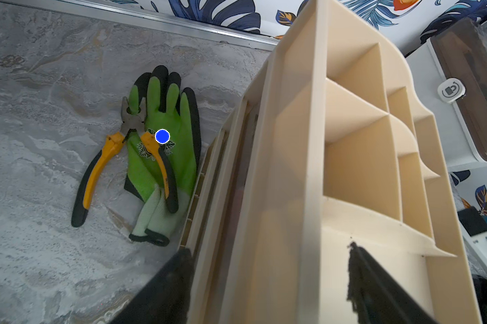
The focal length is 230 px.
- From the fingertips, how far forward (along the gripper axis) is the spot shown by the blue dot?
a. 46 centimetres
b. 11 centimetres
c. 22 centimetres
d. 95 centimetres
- c.
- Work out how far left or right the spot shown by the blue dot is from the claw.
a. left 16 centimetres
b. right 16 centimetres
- a.
